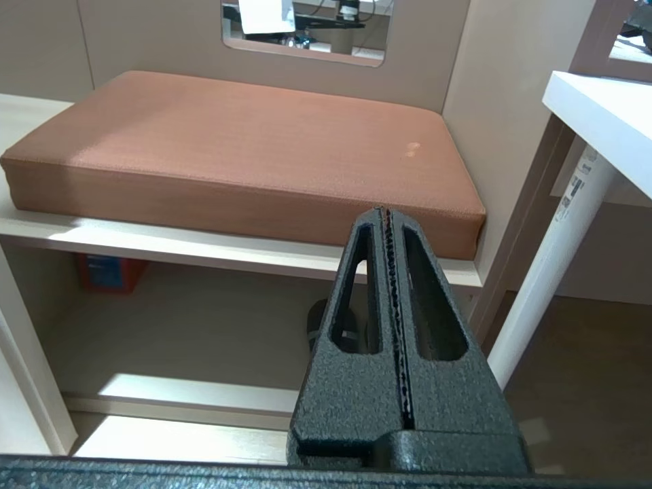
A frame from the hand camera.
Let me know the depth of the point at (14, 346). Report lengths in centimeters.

61.3 centimeters

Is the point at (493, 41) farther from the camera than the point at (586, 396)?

no

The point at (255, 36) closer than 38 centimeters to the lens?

no

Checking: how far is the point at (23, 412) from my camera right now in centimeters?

68.3 centimeters

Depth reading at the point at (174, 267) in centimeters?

110.6 centimeters

